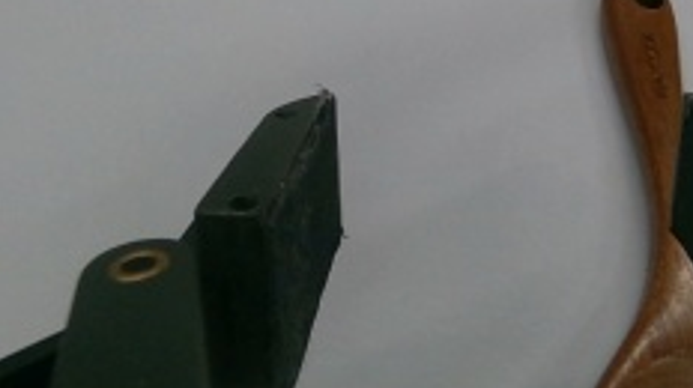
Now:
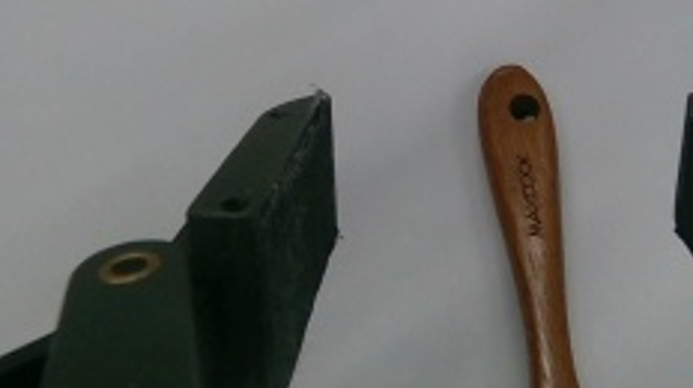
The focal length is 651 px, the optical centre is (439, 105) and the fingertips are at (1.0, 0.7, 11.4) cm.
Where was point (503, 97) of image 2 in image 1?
out of view
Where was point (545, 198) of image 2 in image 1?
[668, 68]
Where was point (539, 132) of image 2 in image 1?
[662, 18]
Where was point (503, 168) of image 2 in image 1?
[628, 42]
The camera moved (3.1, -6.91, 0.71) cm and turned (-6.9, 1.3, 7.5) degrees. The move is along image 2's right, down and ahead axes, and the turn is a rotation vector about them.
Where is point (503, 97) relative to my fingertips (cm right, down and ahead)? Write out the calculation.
Match in image 1: out of view, so can't triangulate
Depth ≈ 20.3 cm
Right of the camera = (x − centre x) × depth / focal length = (503 − 439) × 20.3 / 651 = 2.0 cm
Down from the camera = (y − centre y) × depth / focal length = (97 − 105) × 20.3 / 651 = -0.2 cm
Offset = (right, down, depth) − fingertips = (2.0, -0.2, 20.3) − (1.0, 0.7, 11.4) = (1.0, -0.9, 8.9) cm
Between the fingers? no
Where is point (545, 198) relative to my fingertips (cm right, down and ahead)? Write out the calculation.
Match in image 1: (668, 68)
Lens distortion: small
With the camera's turn undone = (668, 68) rotated by (6.9, -1.3, -7.5) degrees = (643, -40)
Shift in y = -40 − 198 = -238 px
Pixels from centre = -40 − 105 = -145 px
Depth = (focal length × move down − pixels from centre × move ahead) / shift = (651 × (-6.91) − (-145) × 0.71) / (-238) = (-4498.41 − (-102.95)) / (-238) = -4395.46 / (-238) = 18.5 cm
Right of the camera = (x − centre x) × depth / focal length = (545 − 439) × 18.5 / 651 = 3.0 cm
Down from the camera = (y − centre y) × depth / focal length = (198 − 105) × 18.5 / 651 = 2.6 cm
Offset = (right, down, depth) − fingertips = (3.0, 2.6, 18.5) − (1.0, 0.7, 11.4) = (2.0, 1.9, 7.1) cm
Between the fingers? no
